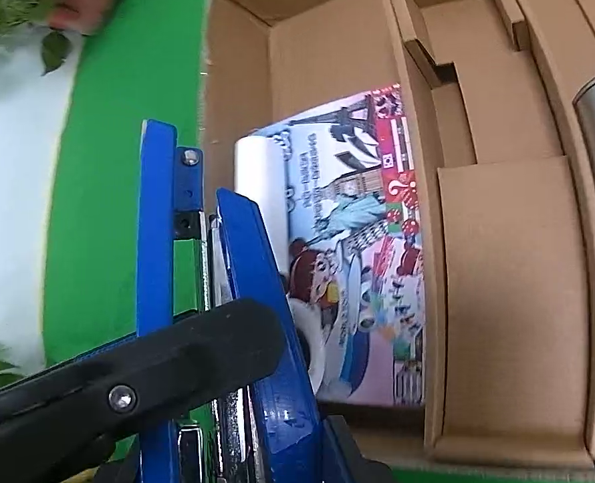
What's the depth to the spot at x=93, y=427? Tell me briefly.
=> From the lens, the spot at x=93, y=427 is about 6.4 cm away.
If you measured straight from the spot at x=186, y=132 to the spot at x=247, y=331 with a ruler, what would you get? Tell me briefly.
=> The Euclidean distance from the spot at x=186, y=132 to the spot at x=247, y=331 measures 45.1 cm.
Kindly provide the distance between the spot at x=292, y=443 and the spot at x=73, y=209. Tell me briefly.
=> distance from the spot at x=292, y=443 to the spot at x=73, y=209 is roughly 72.9 cm
